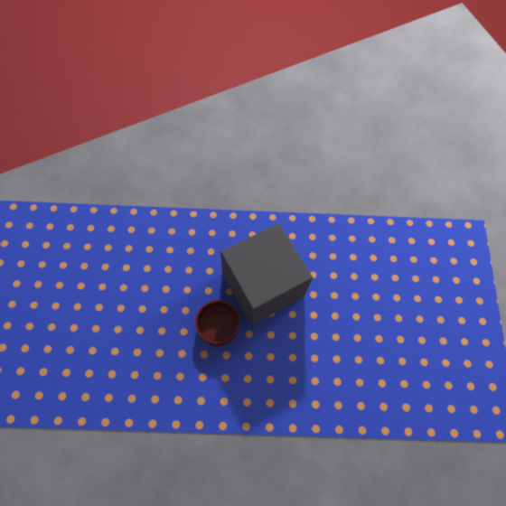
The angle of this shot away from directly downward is 22 degrees.
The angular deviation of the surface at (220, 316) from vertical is 90 degrees.
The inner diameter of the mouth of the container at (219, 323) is 35 mm.
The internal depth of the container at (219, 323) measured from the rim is 13 mm.
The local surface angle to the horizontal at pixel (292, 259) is 0 degrees.
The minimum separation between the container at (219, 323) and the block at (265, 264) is 7 mm.
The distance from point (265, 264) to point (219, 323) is 75 mm.
